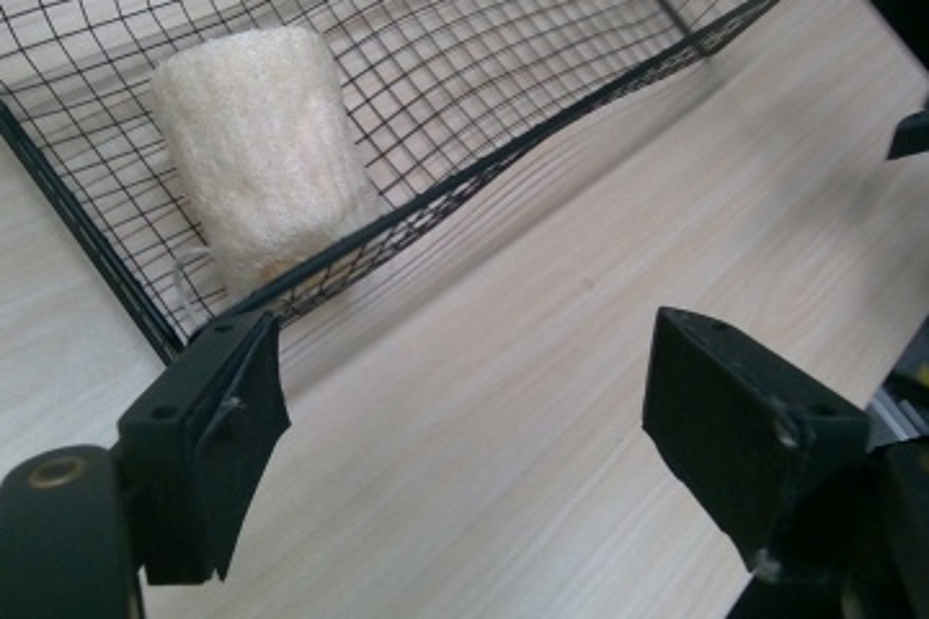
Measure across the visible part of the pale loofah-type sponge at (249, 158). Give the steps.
Actual size ≈ 5.7 cm
Endpoints: (185, 186), (347, 118)
Size in the image = √((347 - 185)² + (186 - 118)²) = 176 px
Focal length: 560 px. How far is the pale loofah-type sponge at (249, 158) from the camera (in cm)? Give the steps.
Depth = focal length · actual size / size in the image = 560 · 5.7 / 176 = 18.1 cm
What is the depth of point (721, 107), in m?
0.34
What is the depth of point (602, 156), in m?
0.30
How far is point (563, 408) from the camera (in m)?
0.25
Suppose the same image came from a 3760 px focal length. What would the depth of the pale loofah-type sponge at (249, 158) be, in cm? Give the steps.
Depth = focal length · actual size / size in the image = 3760 · 5.7 / 176 = 121.8 cm
